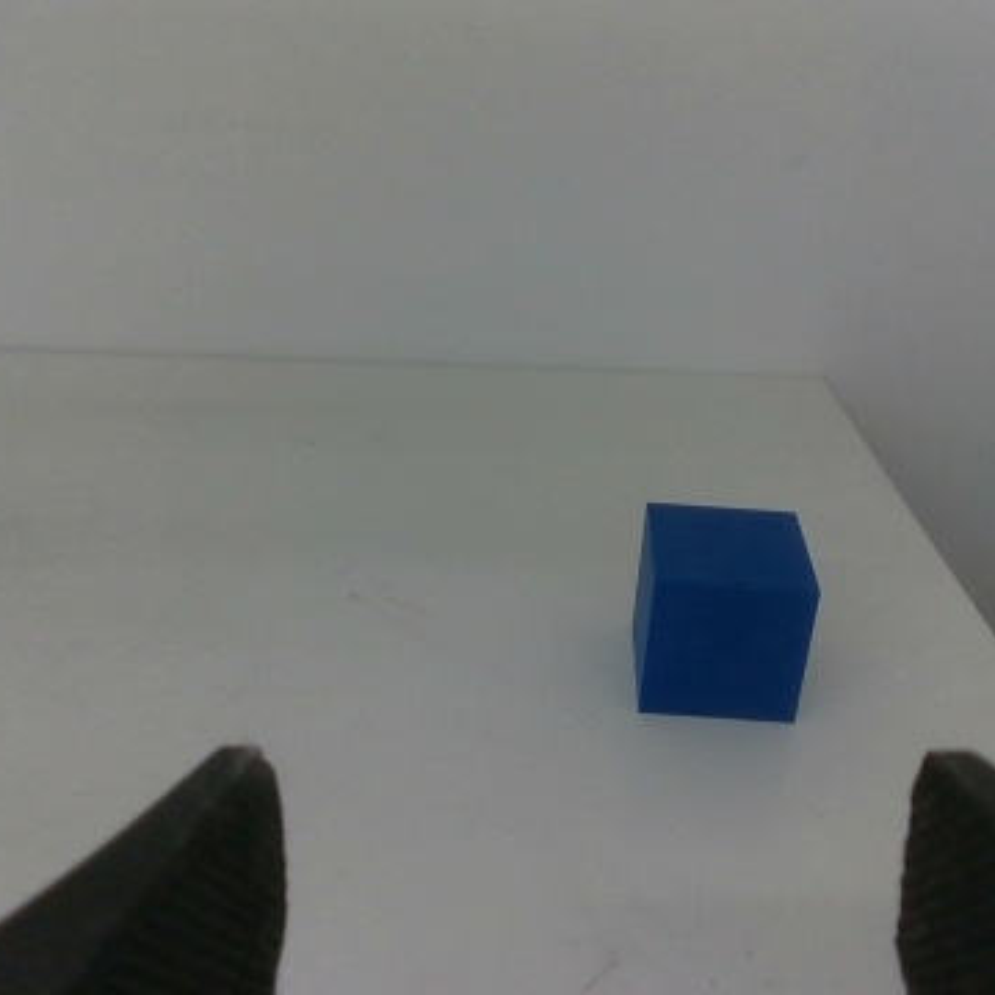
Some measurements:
**Is the small solid deep-blue cube positioned to the left or right of the gripper in this frame?**
right

**How far away along the pointing direction is the small solid deep-blue cube from the gripper fingertips?**
roughly 23.7 cm

